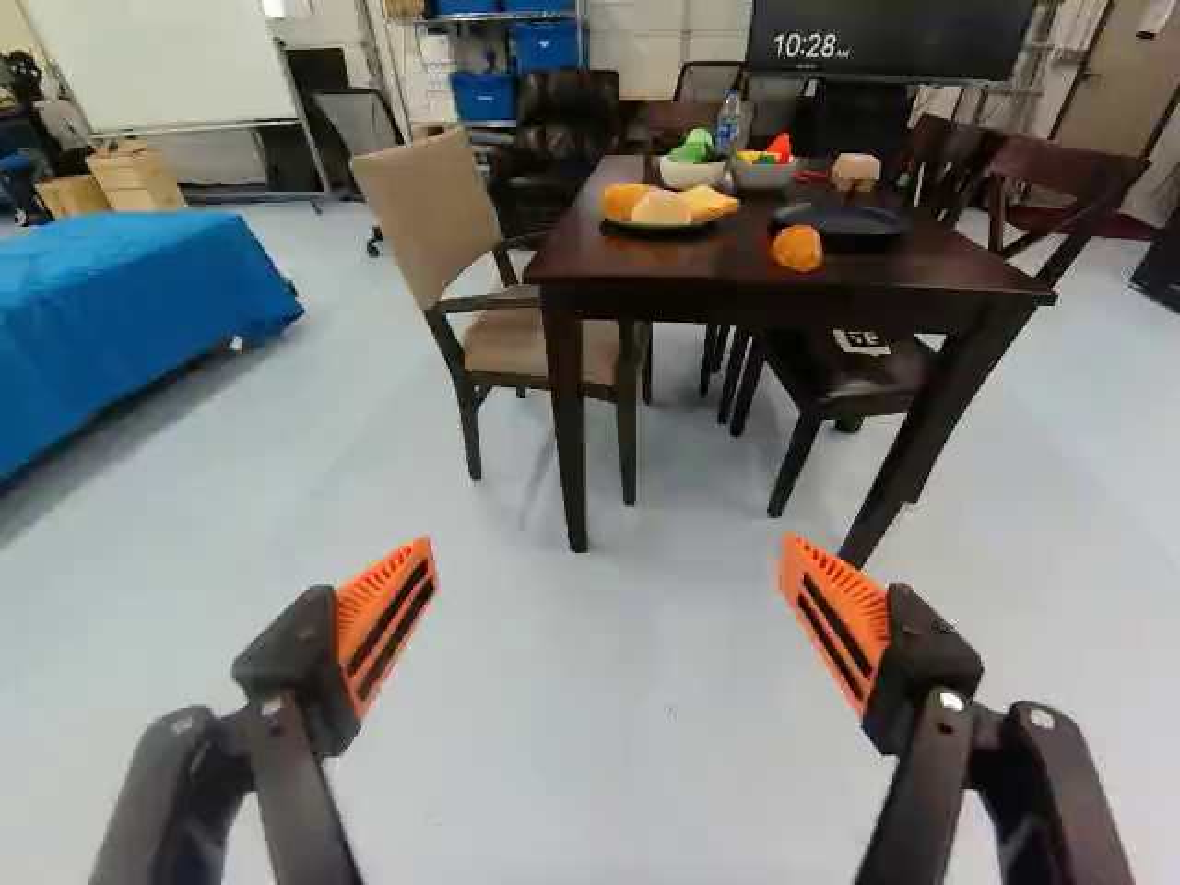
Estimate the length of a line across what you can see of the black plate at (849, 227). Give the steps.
Real size ≈ 25.3 cm
Edges: (771, 223), (907, 231)
Size in pixels = √((907 - 771)² + (231 - 223)²) = 136 px
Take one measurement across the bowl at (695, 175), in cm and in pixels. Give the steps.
Real size ≈ 14.7 cm
Edges: (661, 172), (724, 178)
Size in pixels = √((724 - 661)² + (178 - 172)²) = 63 px
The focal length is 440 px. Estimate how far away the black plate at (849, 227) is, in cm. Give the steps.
Distance = focal length · real size / size in pixels = 440 · 25.3 / 136 = 81.9 cm
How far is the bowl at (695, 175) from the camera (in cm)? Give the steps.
Distance = focal length · real size / size in pixels = 440 · 14.7 / 63 = 102.7 cm
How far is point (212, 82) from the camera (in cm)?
345.4
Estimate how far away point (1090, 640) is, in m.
0.962
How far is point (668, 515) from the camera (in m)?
1.246
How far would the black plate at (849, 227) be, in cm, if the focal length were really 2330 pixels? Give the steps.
Distance = focal length · real size / size in pixels = 2330 · 25.3 / 136 = 433.4 cm
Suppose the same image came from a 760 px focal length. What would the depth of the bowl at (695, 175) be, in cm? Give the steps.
Distance = focal length · real size / size in pixels = 760 · 14.7 / 63 = 177.3 cm
